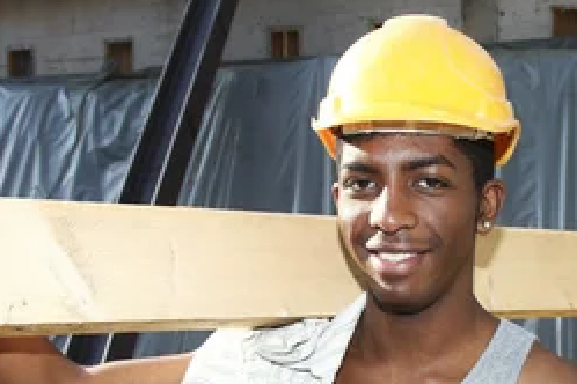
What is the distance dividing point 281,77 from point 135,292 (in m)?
7.62

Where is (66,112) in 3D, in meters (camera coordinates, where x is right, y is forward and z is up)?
(-2.01, 9.21, 0.71)

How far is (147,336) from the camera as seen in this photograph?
783 cm

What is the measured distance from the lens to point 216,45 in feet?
26.2

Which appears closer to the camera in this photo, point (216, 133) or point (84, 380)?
point (84, 380)

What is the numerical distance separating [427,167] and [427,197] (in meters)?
0.05

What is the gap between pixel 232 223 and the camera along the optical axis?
4.78 feet

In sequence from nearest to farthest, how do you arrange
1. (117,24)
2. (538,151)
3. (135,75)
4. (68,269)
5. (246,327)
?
1. (68,269)
2. (246,327)
3. (538,151)
4. (135,75)
5. (117,24)

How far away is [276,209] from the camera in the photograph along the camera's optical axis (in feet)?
26.0

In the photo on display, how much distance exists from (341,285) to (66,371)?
0.48m

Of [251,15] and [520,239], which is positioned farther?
[251,15]

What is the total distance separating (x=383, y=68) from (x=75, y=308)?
22.0 inches

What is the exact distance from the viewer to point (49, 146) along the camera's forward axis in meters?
9.07

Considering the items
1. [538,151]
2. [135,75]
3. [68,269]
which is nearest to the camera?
[68,269]

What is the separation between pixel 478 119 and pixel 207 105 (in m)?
6.81

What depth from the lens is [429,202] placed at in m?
1.45

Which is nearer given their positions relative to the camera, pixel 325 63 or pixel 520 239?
pixel 520 239

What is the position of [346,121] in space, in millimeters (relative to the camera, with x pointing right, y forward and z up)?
(87, 1446, 104)

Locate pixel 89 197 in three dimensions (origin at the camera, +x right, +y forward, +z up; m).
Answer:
(-1.72, 8.66, -0.07)

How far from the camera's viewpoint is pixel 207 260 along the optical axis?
1.42 metres

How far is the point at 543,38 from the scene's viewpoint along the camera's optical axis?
947 centimetres

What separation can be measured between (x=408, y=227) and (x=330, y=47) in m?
9.04

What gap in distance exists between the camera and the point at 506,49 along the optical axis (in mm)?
8672
